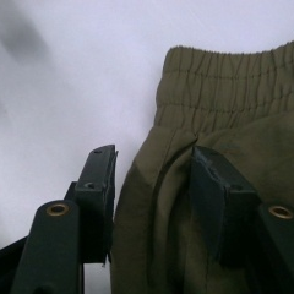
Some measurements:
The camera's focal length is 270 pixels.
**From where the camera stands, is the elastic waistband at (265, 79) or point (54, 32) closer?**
the elastic waistband at (265, 79)

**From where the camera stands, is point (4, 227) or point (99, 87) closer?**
point (4, 227)

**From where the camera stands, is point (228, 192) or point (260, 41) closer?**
point (228, 192)

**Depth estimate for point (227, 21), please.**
16.9 centimeters

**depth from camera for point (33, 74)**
15.5 centimeters

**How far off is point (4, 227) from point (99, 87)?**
8.8 centimeters

